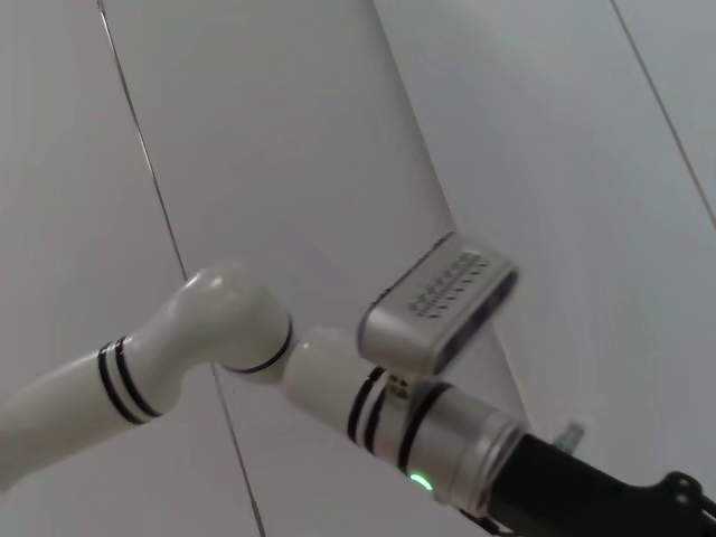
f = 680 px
The depth gap between the surface at column 603, row 115 and the farther surface at column 162, row 172 is 21.6 cm.
In this image, the depth of the surface at column 38, row 350 is roughly 79.6 cm.
The image puts the surface at column 656, row 118 at a depth of 60.7 cm.
Along the camera's viewing axis, the surface at column 161, row 20 is 91.6 cm out.
